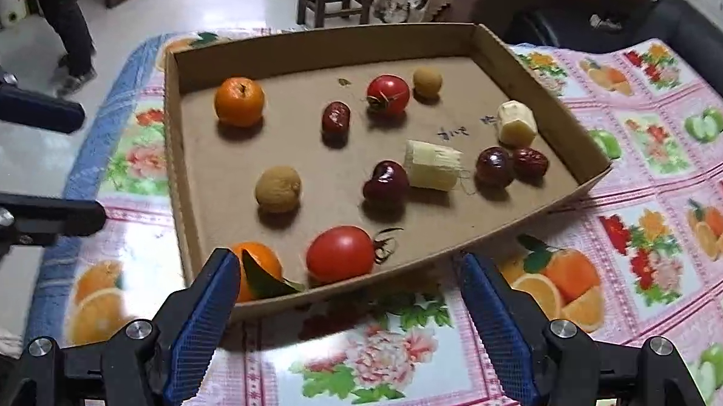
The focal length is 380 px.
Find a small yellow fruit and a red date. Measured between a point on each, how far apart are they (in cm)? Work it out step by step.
Small yellow fruit: at (278, 186), depth ≈ 20.5 cm
Red date: at (336, 117), depth ≈ 25.7 cm
Difference in the image plane ≈ 5.3 cm
Depth difference = 25.7 − 20.5 = 5.2 cm
Straight-line distance = √(difference in the image plane² + depth difference²) = √(5.3² + 5.2²) = 7.4 cm
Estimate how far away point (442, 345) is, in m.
0.18
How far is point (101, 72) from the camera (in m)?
1.59
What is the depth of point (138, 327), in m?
0.07
